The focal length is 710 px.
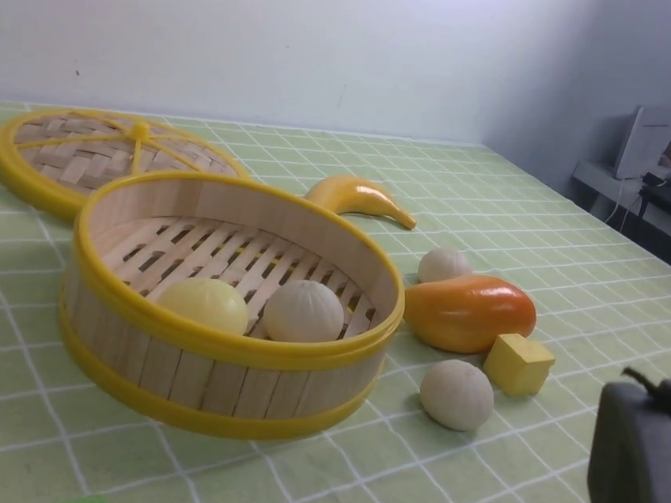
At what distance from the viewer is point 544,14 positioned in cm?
114.8

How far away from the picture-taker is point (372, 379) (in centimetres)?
47.0

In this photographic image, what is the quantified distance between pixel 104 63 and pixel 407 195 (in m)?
0.373

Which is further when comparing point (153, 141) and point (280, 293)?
point (153, 141)

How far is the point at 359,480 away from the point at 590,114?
116.9cm

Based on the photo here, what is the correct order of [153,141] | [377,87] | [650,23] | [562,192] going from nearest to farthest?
1. [153,141]
2. [377,87]
3. [650,23]
4. [562,192]

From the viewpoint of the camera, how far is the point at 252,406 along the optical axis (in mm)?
404

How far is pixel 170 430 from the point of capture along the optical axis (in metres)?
0.400

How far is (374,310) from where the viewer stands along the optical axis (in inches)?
20.46

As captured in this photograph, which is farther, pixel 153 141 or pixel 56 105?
pixel 56 105

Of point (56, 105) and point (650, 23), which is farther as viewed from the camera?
point (650, 23)

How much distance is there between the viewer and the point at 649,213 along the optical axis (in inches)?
55.36

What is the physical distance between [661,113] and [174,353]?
1419mm

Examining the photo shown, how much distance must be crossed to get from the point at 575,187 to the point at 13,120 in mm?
1181

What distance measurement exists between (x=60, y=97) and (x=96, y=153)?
20.2cm

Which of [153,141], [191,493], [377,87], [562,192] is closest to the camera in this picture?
[191,493]

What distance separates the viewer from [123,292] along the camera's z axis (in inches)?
15.35

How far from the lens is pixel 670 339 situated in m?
0.748

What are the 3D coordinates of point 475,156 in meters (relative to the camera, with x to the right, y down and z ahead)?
(0.232, -0.157, 1.174)

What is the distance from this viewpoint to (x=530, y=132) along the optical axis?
1.308m

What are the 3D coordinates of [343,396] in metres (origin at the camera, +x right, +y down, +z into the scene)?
(0.005, 0.089, 0.438)

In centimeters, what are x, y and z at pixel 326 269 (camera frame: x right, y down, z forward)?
(-0.7, 1.4, 56.6)

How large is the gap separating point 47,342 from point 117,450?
94 millimetres
